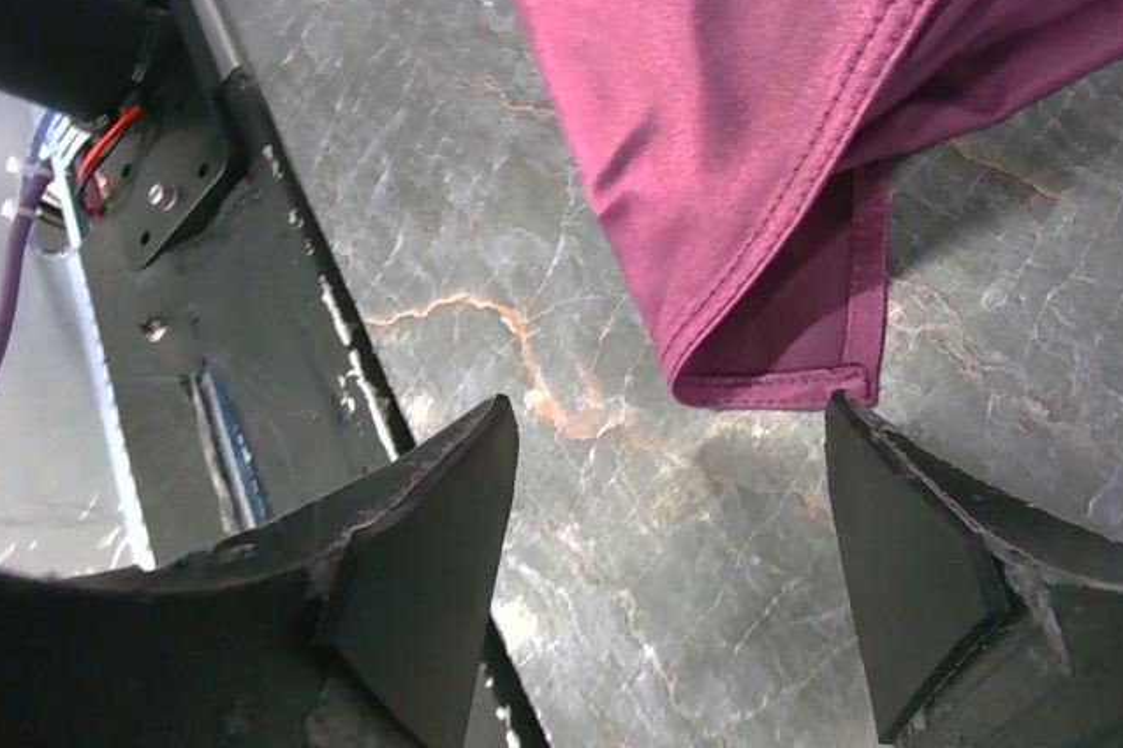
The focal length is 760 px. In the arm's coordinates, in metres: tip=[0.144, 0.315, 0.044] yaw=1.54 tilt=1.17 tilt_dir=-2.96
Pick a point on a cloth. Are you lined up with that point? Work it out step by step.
Cloth: pixel (777, 43)
Spot straight below the gripper: (739, 431)
Offset right in the picture ≈ 0.032 m
Offset up in the picture ≈ 0.059 m
Picture right, in the arm's axes = (cos(yaw), sin(yaw)) = (cos(1.54), sin(1.54)) = (0.031, 1.000)
Picture up, in the arm's axes = (-sin(yaw), cos(yaw)) = (-1.000, 0.031)
Move = offset right · picture right + offset up · picture up = 0.032 · (0.031, 1.000) + 0.059 · (-1.000, 0.031) = (-0.058, 0.034) m
Target = tip + move = (0.144, 0.315) + (-0.058, 0.034) = (0.086, 0.349) m
Length of the move = √((-0.058)² + 0.034²) = 0.067 m
Lined up (within 0.02 m)? 0.067 ≥ 0.02, so no
